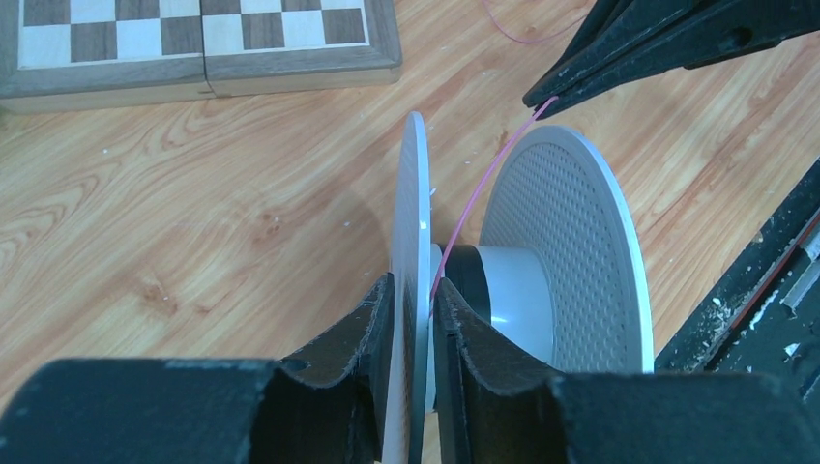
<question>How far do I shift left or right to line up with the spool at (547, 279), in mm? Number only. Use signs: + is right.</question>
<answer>58</answer>
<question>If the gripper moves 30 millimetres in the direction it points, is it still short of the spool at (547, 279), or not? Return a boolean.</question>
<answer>False</answer>
